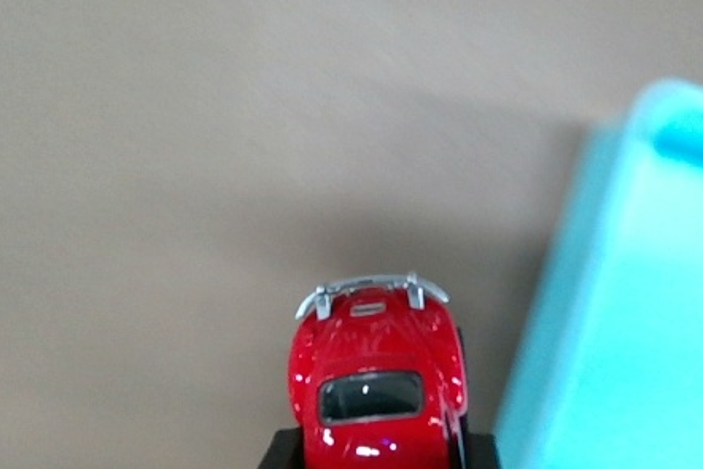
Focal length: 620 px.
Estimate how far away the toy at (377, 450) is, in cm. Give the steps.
Physical size ≈ 3.7 cm
Opposite edges: (304, 454), (463, 447)
Size in the image = √((463 − 304)² + (454 − 447)²) = 159 px
Depth = focal length × physical size / size in the image = 620 × 3.7 / 159 = 14.4 cm
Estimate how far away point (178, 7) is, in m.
0.315
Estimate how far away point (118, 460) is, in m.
0.353
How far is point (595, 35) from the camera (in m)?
0.322
